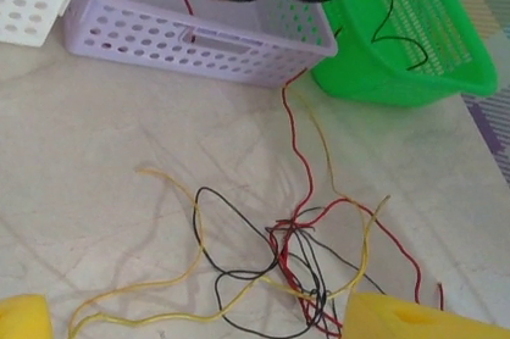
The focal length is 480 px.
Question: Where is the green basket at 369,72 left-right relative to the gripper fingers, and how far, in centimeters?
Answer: 18.1 cm right

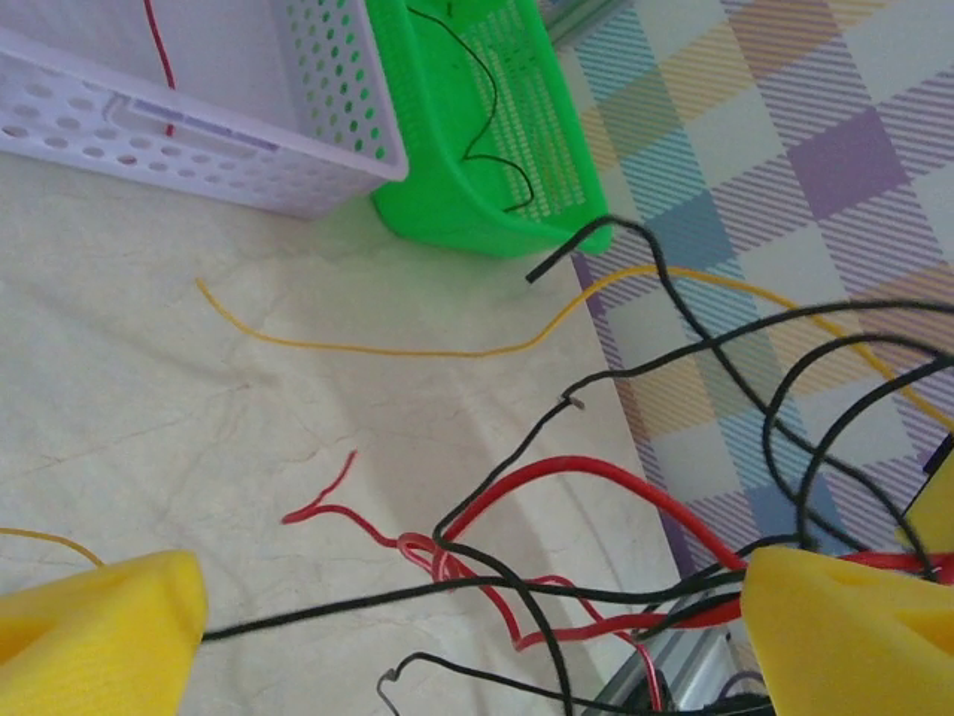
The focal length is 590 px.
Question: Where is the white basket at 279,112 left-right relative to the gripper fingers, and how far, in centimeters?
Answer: 13.1 cm left

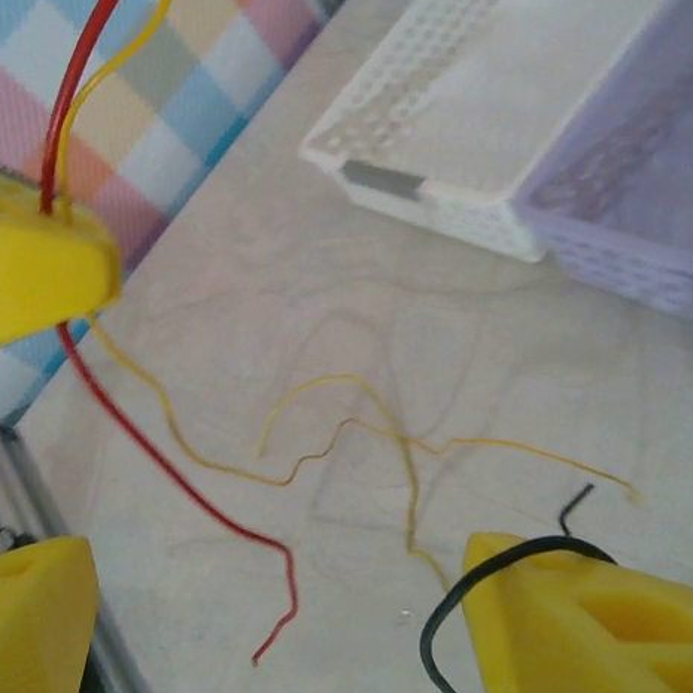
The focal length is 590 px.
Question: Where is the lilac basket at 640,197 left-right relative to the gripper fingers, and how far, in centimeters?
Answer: 23.9 cm right

